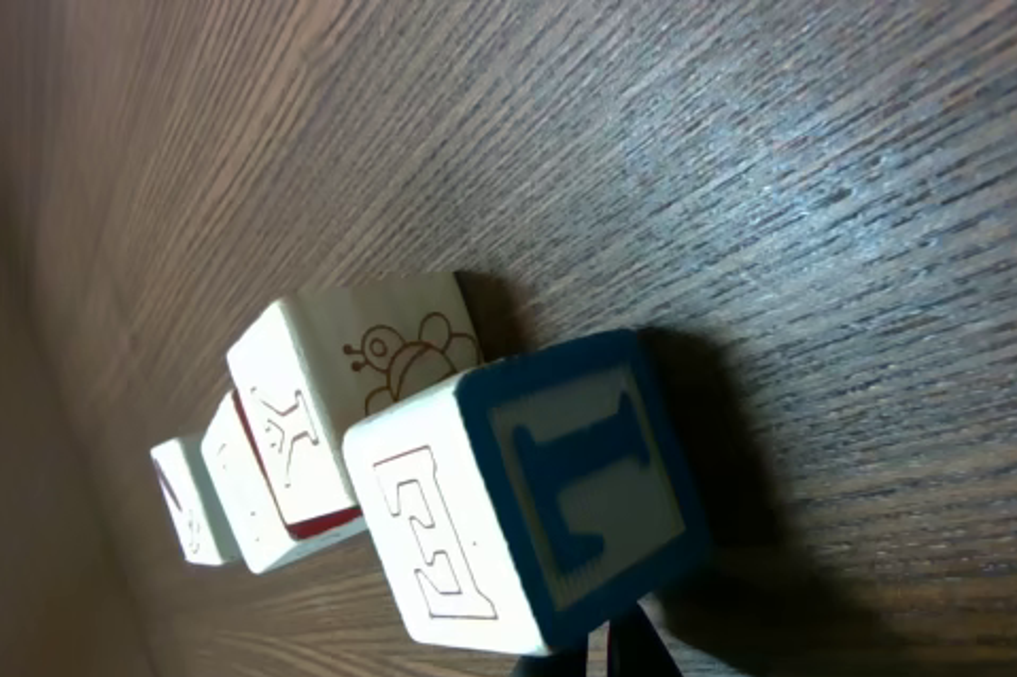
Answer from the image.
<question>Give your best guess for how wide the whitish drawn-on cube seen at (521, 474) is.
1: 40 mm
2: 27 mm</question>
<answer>1</answer>
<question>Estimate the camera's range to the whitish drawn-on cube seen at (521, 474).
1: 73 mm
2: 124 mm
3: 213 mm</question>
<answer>1</answer>
